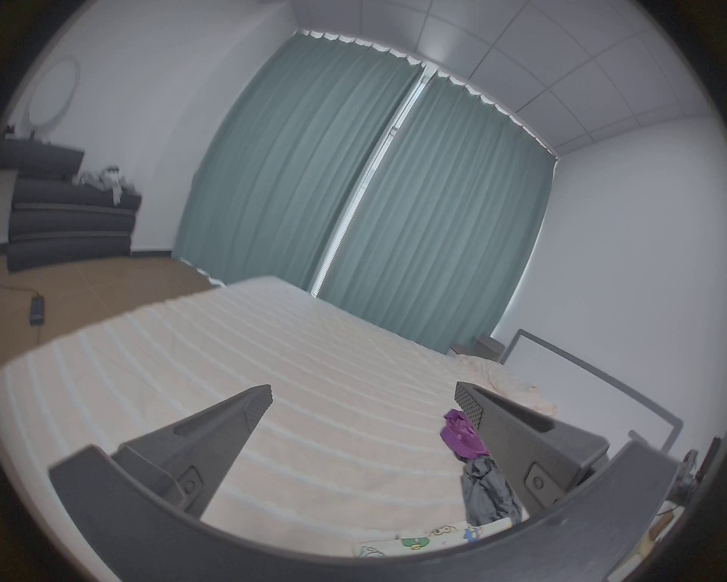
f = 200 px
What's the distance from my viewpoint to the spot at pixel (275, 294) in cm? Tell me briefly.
Looks like 100 cm.
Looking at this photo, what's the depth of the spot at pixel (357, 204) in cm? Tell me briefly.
Approximately 149 cm.
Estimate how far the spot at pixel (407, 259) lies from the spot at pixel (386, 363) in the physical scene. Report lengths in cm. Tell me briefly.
Estimated: 100 cm.
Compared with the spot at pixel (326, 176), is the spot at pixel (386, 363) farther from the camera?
no
